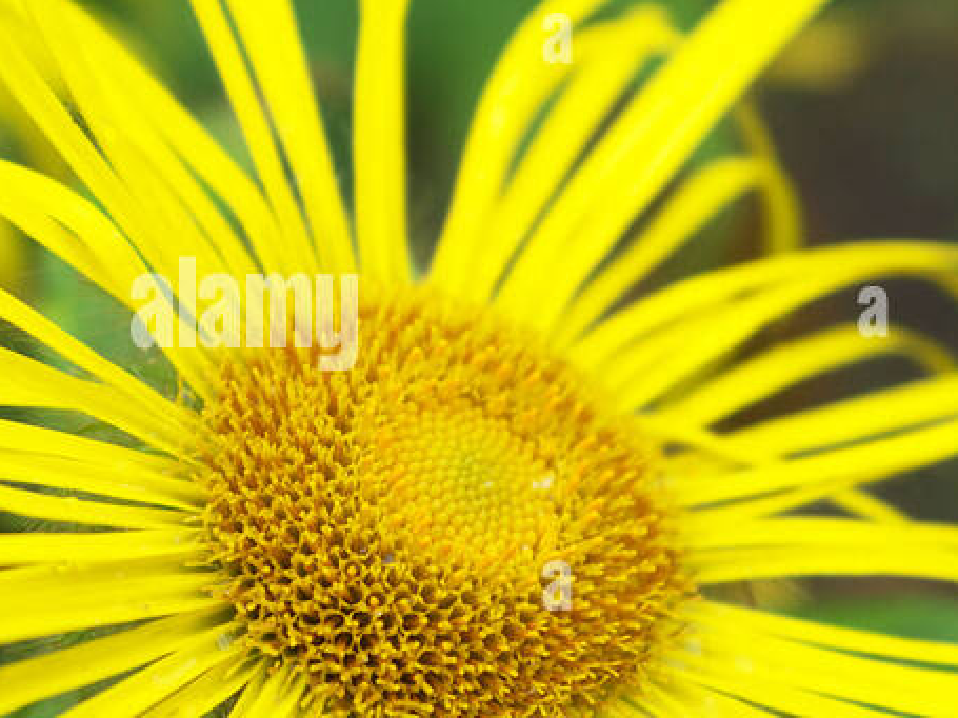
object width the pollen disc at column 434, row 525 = 25 mm
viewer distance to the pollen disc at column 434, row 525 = 190 mm
